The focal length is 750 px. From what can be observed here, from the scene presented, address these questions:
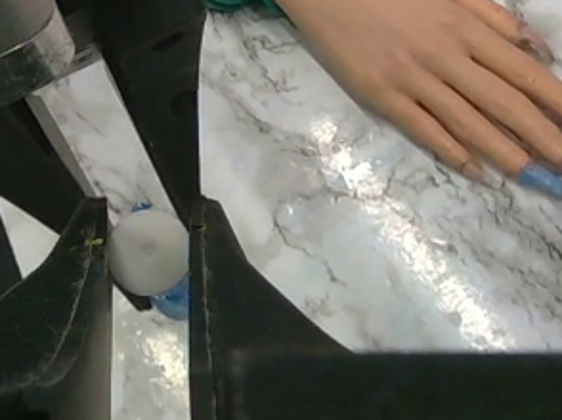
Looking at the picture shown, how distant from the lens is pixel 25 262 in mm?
450

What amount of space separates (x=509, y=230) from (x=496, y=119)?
56mm

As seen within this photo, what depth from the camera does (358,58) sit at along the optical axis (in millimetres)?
408

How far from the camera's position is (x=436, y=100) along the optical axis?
39.4 centimetres

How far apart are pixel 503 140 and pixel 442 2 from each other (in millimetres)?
81

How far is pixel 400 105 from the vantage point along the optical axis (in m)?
0.40

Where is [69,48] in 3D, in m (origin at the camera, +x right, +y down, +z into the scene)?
(-0.031, -0.023, 0.105)

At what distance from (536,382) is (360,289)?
1.156 ft

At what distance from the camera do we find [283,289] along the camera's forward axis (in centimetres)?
40.1

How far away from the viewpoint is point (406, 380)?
0.131ft

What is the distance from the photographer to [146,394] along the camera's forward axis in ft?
1.31

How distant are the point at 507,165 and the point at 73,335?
32.6cm

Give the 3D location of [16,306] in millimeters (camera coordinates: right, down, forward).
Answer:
(-35, 13, 97)

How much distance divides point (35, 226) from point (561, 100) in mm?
306

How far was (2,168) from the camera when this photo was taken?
0.17m

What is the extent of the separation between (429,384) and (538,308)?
346 millimetres

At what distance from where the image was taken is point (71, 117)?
48.2cm

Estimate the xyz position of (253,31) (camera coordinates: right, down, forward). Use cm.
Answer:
(-1.8, -11.3, 46.9)
